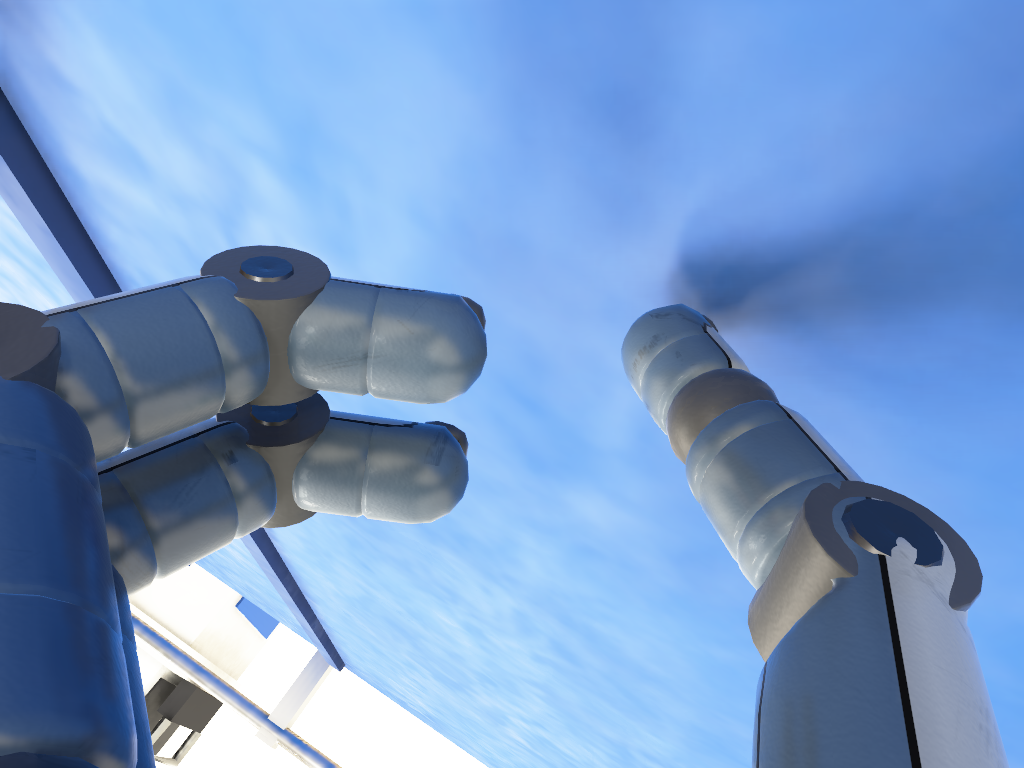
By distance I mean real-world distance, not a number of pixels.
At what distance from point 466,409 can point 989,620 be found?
146mm

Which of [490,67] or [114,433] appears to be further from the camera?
[490,67]

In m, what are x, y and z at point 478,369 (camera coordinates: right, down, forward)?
(-0.005, -0.002, 0.095)

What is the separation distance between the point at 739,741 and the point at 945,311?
0.274 m

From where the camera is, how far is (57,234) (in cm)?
27.9

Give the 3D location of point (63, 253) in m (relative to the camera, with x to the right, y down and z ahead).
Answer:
(-0.183, -0.053, 0.287)

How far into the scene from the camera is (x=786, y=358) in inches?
5.33

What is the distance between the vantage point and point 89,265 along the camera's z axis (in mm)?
299

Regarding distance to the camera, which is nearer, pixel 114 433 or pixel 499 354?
pixel 114 433

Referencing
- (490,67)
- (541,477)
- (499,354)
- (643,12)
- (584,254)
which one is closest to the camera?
(643,12)

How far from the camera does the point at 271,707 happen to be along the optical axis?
163.44 inches

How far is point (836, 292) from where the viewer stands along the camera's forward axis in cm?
11.9

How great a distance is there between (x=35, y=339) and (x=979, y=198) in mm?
116

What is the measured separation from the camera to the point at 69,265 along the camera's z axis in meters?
0.295

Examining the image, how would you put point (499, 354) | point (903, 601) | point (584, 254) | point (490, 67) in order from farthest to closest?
point (499, 354)
point (584, 254)
point (490, 67)
point (903, 601)

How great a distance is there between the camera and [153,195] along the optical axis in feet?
0.760

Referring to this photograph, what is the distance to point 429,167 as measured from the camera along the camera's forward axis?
0.492ft

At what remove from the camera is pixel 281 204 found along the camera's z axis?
0.633ft

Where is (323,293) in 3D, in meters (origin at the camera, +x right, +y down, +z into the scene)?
(-0.024, -0.012, 0.090)

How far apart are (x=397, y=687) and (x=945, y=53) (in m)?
0.928

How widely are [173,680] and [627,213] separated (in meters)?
2.320

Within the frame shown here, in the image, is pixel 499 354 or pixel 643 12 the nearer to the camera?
pixel 643 12
